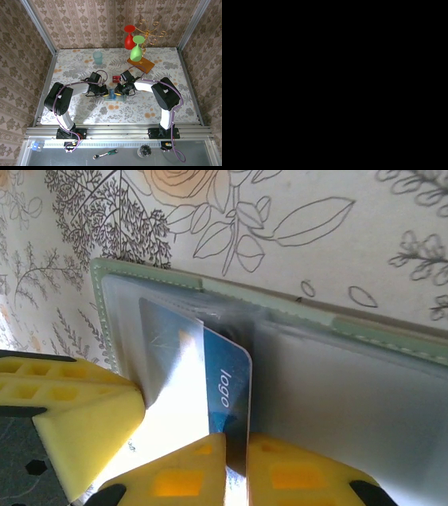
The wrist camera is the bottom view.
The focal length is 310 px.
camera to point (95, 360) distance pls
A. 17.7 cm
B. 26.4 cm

A.

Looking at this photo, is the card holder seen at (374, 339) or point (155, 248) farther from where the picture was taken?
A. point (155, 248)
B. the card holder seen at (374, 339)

A.

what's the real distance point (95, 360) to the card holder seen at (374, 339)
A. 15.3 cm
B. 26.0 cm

A.

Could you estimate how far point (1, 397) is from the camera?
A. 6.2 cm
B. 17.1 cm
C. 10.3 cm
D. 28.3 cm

C.

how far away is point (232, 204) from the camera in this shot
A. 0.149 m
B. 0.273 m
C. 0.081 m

C.

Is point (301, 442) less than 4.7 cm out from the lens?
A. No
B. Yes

A.

